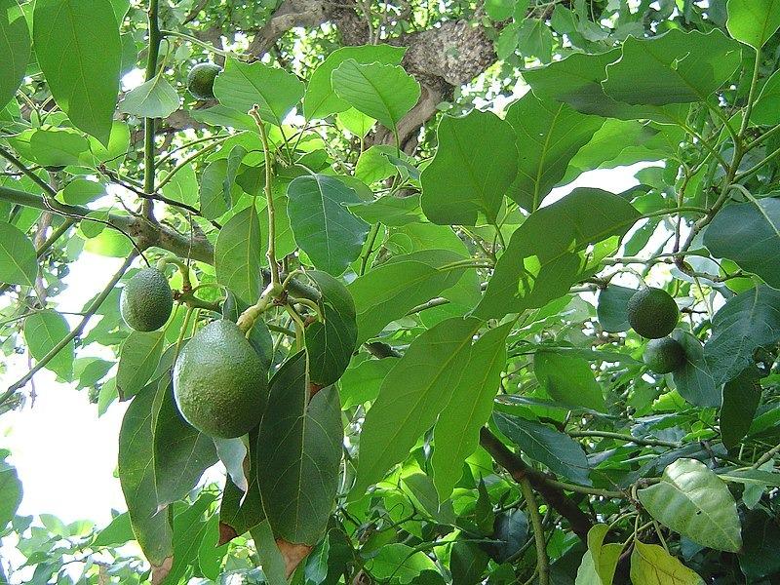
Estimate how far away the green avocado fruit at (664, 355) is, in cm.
104.3
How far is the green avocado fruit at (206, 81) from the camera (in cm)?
106.6
